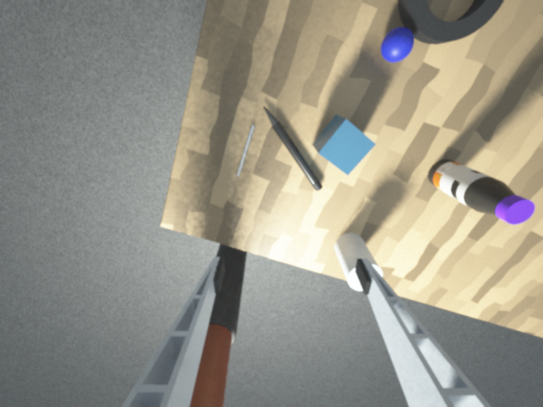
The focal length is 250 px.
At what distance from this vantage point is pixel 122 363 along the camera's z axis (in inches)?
69.13

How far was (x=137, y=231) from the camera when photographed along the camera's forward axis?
51.17 inches

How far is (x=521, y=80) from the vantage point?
34.1 centimetres

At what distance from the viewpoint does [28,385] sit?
185.5 centimetres

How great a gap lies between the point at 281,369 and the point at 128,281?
120.6 cm

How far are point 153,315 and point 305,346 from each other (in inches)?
39.31

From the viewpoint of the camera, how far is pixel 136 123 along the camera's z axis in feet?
3.52

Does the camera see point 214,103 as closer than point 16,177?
Yes

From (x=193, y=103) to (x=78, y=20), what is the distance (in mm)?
976

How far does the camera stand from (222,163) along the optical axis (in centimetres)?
38.6

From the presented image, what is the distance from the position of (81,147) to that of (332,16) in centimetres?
121.8

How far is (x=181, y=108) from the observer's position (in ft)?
3.44

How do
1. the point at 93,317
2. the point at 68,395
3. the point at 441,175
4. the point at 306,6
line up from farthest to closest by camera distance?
the point at 68,395, the point at 93,317, the point at 441,175, the point at 306,6

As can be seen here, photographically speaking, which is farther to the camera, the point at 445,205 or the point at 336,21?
the point at 445,205

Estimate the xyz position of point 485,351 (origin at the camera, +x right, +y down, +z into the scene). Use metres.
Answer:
(1.475, 1.019, 1.736)

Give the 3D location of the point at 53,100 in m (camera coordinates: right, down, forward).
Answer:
(-0.893, -0.421, 1.031)

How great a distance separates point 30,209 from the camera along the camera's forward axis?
48.91 inches
